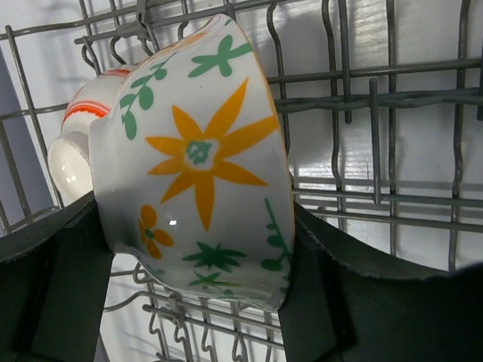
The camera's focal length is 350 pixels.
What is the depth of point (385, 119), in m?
0.186
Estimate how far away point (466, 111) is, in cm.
16.8
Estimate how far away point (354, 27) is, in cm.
18.0
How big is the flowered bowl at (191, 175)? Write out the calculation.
Real span ≈ 8.0 cm
Opposite edges: (166, 48), (212, 296)
Apparent span = sqrt((212 - 166)^2 + (296 - 48)^2) = 252 px
